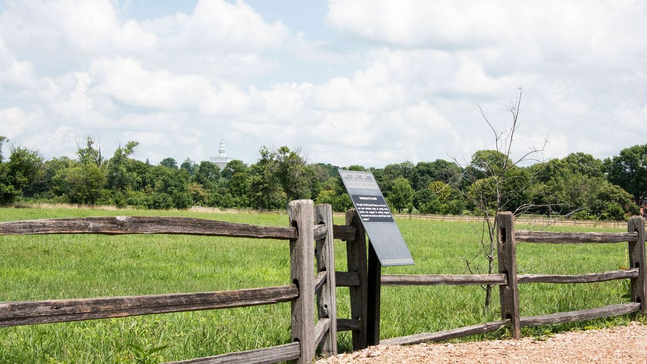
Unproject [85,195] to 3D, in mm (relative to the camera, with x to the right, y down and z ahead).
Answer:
(-29210, 1704, 67625)

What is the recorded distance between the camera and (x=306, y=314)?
4891 millimetres

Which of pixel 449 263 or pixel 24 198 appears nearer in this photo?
pixel 449 263

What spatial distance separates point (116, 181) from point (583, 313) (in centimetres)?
7321

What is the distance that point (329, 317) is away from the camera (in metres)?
5.50

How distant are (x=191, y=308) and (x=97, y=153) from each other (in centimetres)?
7845

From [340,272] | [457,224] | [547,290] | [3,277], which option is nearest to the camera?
[340,272]

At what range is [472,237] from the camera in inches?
1252

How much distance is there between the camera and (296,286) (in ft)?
16.0

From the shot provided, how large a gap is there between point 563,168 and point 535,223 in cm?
7290

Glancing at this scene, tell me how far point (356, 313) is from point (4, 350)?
3.73m

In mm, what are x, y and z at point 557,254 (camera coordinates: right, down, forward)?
(9394, 2915, 22172)

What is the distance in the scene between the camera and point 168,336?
634 centimetres

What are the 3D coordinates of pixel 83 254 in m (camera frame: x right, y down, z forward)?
(-7.65, 2.29, 17.56)

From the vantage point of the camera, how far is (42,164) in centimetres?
6794

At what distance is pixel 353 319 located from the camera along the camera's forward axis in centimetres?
578

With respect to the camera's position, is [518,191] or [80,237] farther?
[80,237]

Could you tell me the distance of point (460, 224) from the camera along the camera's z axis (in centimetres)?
4991

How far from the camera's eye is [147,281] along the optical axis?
40.7ft

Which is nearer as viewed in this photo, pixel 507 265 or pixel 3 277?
pixel 507 265

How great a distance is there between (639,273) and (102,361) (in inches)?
307

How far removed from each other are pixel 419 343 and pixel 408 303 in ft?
8.42

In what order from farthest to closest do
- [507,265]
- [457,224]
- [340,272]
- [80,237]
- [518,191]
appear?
[457,224], [80,237], [518,191], [507,265], [340,272]
